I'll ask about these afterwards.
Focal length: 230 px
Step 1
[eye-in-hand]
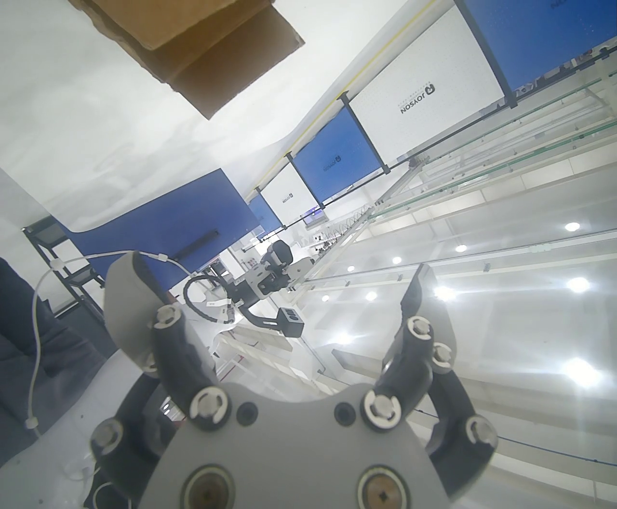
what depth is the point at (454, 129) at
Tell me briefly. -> Estimated at 2.44 meters.
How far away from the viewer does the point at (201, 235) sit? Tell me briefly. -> About 0.61 meters from the camera.
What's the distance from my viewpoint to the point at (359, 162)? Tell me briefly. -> The point at (359, 162) sits about 3.34 meters away.
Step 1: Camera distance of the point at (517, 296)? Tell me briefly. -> It's about 3.84 meters away.
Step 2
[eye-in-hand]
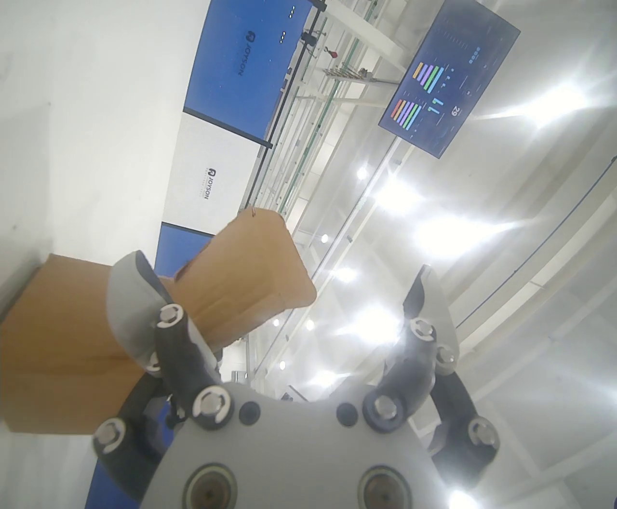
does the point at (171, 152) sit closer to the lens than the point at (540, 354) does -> yes
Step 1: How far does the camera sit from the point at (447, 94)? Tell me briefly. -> Roughly 2.28 meters from the viewpoint.
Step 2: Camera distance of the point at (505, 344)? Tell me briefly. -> Roughly 3.53 meters.
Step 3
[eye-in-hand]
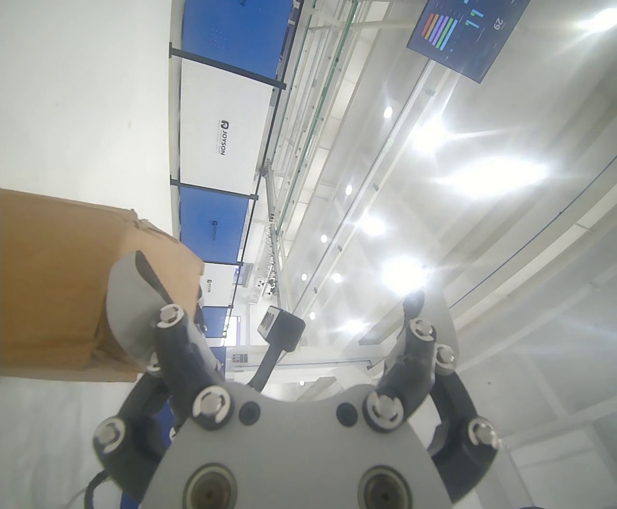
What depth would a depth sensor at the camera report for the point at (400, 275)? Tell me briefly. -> The point at (400, 275) sits about 5.55 meters away.
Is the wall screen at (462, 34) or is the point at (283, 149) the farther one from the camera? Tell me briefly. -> The point at (283, 149) lies farther out.
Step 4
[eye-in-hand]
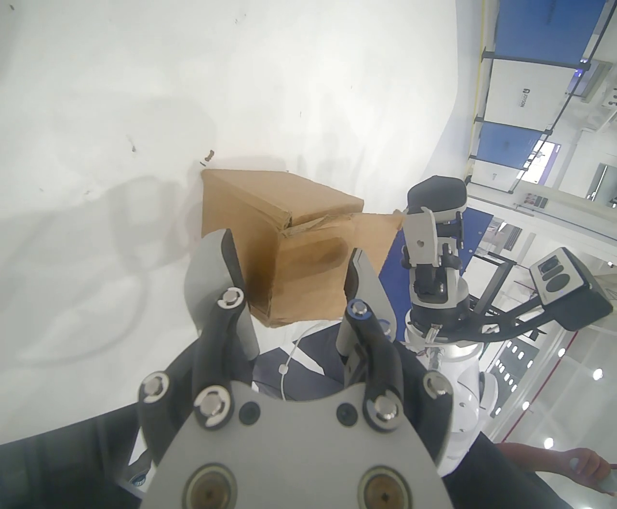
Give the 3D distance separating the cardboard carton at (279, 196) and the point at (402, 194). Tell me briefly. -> I get 0.46 meters.
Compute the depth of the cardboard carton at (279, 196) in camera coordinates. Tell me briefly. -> It's about 0.12 meters away.
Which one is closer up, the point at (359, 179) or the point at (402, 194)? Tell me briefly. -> Should be the point at (359, 179).
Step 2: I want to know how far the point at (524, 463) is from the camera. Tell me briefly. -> The point at (524, 463) sits about 3.01 meters away.
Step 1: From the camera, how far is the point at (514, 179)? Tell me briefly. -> 4.53 meters.
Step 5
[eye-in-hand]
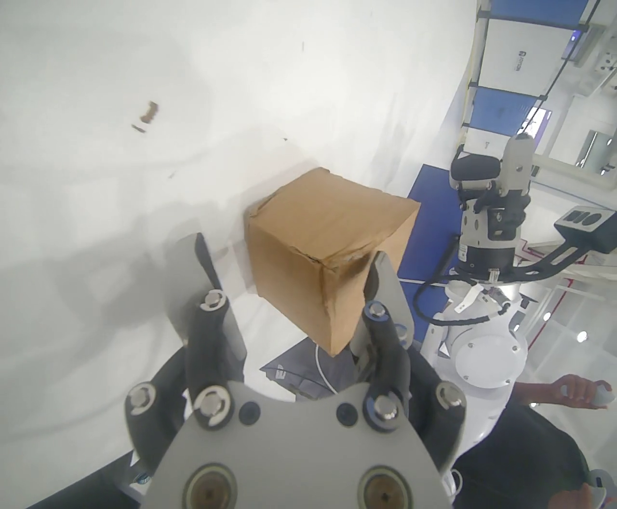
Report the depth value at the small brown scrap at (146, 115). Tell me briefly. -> Somewhere near 0.08 meters.
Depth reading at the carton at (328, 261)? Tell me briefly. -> That's 0.11 meters.
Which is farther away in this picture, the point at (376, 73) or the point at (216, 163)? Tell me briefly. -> The point at (376, 73) is deeper.
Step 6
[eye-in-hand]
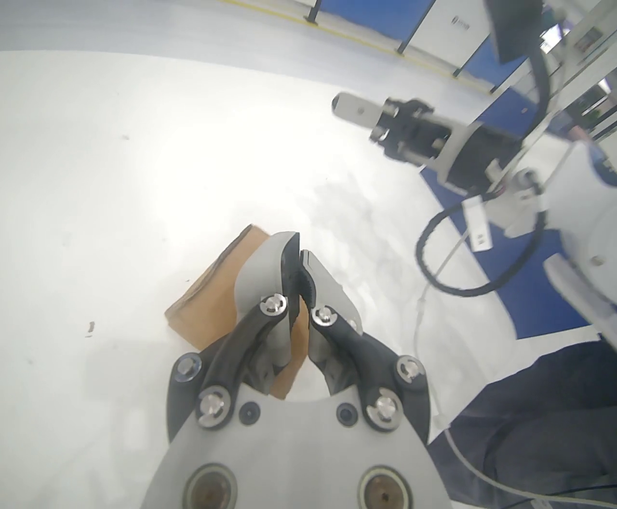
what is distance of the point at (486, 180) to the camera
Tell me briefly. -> Close to 0.17 meters.
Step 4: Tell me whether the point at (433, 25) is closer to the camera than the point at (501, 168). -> yes
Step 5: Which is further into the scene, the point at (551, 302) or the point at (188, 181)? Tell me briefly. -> The point at (551, 302), by depth.
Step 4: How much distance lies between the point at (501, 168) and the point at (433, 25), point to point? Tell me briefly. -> Somewhere around 6.27 meters.
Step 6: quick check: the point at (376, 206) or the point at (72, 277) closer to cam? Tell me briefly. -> The point at (72, 277) is the nearer one.
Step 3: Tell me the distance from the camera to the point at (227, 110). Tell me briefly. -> Depth: 2.58 meters.
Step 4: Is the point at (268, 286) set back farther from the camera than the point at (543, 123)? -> no
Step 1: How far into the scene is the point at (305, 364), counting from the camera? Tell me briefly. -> The depth is 7.33 meters.
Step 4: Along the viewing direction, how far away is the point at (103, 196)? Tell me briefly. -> 0.12 meters.
